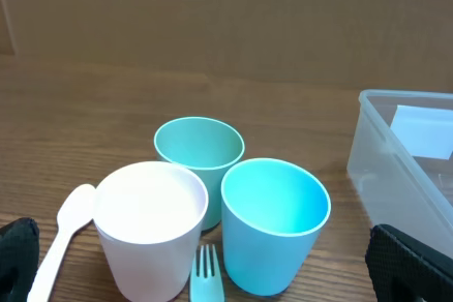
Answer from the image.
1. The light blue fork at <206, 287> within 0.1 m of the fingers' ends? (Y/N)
N
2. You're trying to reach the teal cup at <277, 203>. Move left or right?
Right
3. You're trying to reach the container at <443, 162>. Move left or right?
Right
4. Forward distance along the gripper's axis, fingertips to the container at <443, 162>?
About 25.3 cm
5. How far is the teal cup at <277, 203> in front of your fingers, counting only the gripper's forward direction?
About 14.8 cm
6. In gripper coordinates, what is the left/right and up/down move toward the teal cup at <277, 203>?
Right: 6.0 cm and down: 11.4 cm
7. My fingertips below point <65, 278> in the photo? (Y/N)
N
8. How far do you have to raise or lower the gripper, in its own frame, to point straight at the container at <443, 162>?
Down: 14.6 cm
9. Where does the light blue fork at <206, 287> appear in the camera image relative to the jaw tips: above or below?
Below
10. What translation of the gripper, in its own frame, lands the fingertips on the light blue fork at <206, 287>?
Right: 0.1 cm, down: 15.6 cm and forward: 10.1 cm
